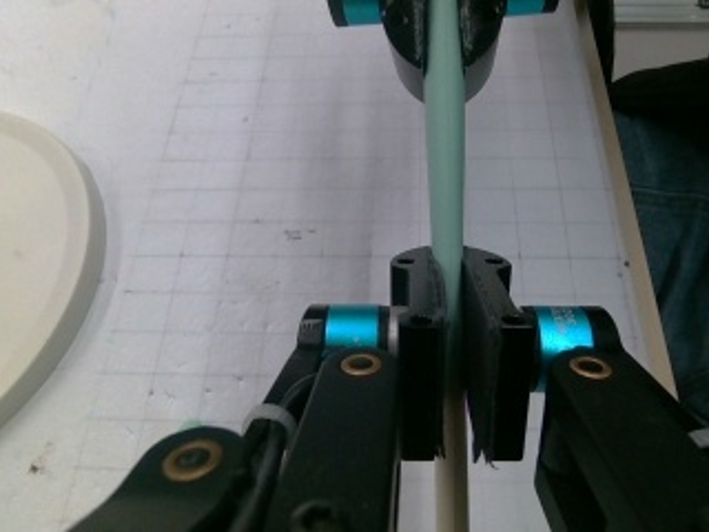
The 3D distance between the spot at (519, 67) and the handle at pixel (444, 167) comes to 8.8 in.
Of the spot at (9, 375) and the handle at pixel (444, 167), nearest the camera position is the handle at pixel (444, 167).
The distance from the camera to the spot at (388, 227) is 9.4 in.
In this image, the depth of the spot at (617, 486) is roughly 1.9 in.
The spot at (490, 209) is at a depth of 9.3 in.
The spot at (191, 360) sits 8.7 in from the camera.
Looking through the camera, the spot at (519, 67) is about 10.8 in away.
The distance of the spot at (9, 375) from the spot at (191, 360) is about 2.9 in.
